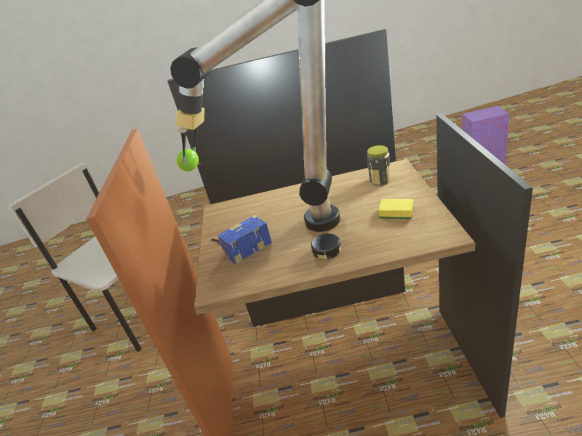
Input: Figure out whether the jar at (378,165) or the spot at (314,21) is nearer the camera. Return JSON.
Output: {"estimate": "spot at (314,21)"}
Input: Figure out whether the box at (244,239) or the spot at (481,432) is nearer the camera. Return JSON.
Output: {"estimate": "box at (244,239)"}
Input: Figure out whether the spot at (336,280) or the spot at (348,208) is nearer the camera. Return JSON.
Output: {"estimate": "spot at (336,280)"}
